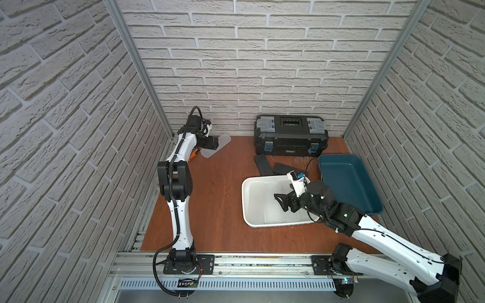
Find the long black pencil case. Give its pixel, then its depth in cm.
(264, 169), 104.3 cm
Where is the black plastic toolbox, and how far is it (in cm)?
(279, 135), 99.4 cm
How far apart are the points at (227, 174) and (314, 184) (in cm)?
56.9
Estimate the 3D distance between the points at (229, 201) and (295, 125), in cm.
55.7
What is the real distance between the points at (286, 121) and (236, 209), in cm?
56.9
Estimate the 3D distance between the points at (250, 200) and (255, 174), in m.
0.179
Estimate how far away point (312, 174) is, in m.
1.046
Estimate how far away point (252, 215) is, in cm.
87.8
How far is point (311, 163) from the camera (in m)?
1.098
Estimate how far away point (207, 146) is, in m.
0.928
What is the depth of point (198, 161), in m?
1.111
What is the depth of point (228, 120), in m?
1.188
